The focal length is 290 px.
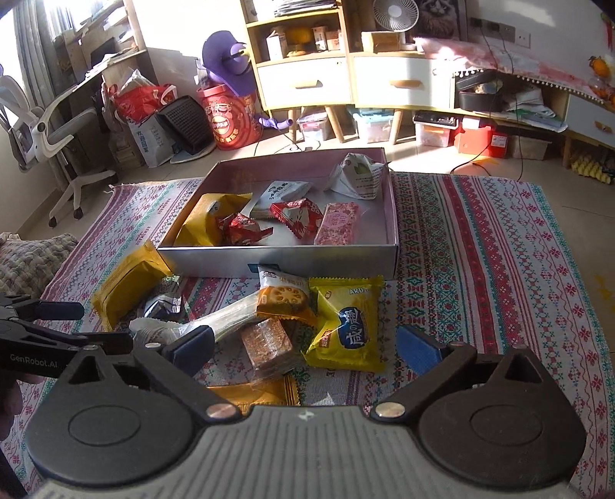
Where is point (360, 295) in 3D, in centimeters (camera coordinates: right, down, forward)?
(4.4, 2.8, 22.4)

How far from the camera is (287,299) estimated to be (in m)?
0.224

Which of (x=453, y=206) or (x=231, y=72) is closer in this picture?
(x=453, y=206)

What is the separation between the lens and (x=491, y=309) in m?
0.221

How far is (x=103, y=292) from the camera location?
26.8cm

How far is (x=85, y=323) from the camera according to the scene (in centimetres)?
28.7

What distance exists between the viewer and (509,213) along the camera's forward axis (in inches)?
11.86

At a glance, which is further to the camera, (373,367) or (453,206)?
(453,206)

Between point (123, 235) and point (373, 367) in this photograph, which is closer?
point (373, 367)

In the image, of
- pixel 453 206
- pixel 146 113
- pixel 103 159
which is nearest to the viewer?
pixel 453 206

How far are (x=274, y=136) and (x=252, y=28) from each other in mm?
562

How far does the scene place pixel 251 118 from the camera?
1.251 m

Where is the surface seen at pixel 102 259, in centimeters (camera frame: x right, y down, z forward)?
(-32.2, -0.2, 37.2)

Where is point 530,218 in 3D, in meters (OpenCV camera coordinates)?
(0.298, -0.057, 0.289)

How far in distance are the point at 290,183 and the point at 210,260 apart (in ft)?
0.526

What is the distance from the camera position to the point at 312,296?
0.246m

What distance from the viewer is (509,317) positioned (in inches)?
8.29

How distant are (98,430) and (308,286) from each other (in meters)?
0.219

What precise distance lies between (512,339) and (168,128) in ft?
5.012

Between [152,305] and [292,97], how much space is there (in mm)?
1054

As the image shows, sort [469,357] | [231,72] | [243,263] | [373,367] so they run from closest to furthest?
1. [469,357]
2. [373,367]
3. [243,263]
4. [231,72]

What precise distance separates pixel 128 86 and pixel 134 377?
1.679 m

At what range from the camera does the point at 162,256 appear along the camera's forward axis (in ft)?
0.959
